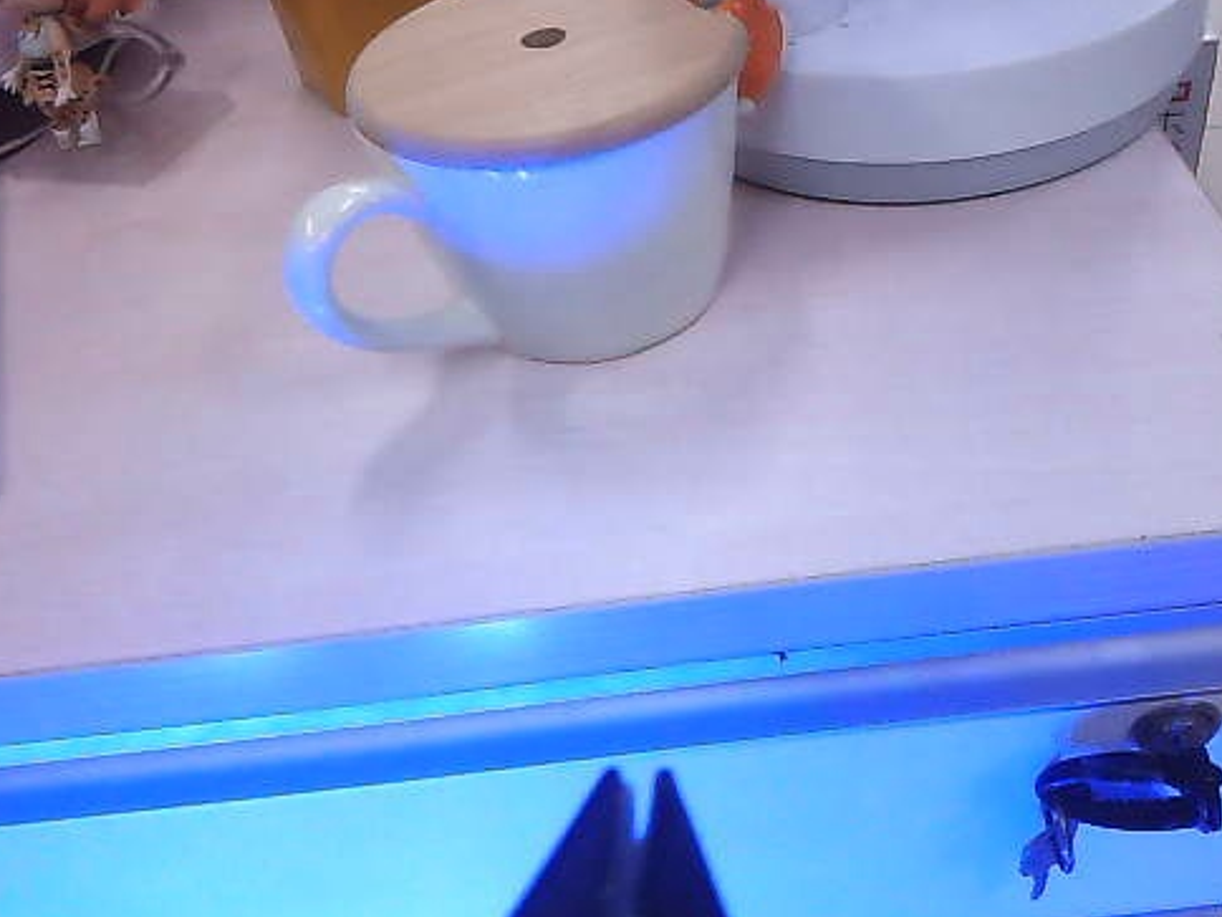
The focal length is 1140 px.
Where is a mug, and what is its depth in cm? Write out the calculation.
Pixel: (584, 258)
Edges: (287, 289), (727, 211)
Apparent size = sqrt((727 - 287)^2 + (289 - 211)^2) = 447 px
True size: about 11.3 cm
Depth = focal length * true size / apparent size = 1140 * 11.3 / 447 = 28.8 cm
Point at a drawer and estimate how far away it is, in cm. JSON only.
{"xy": [859, 799], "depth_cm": 30.5}
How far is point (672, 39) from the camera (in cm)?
29.2
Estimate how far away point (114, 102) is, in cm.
44.3
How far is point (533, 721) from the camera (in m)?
0.276
